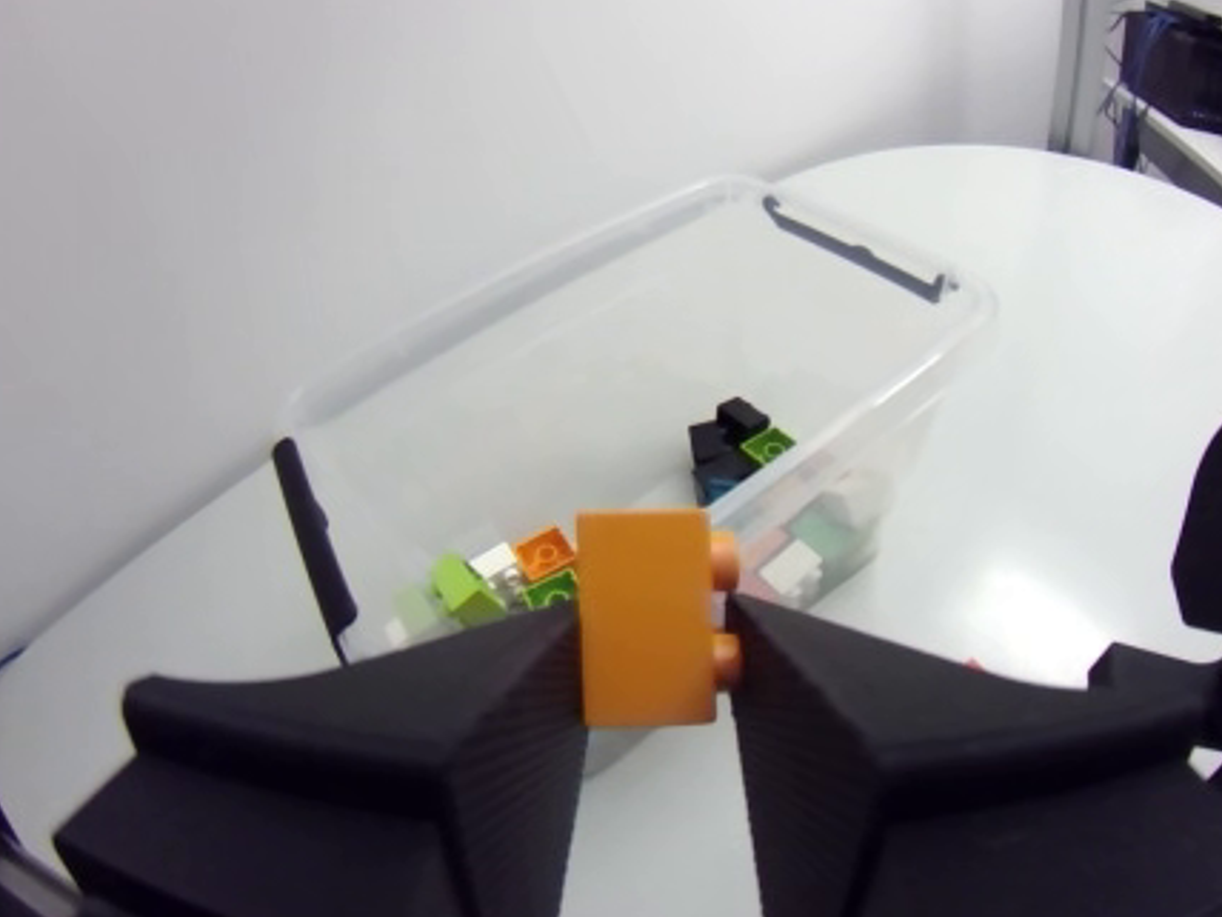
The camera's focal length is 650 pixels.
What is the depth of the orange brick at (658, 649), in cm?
10.0
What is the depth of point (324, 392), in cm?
26.7
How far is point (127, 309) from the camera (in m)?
0.37
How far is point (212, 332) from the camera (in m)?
0.43
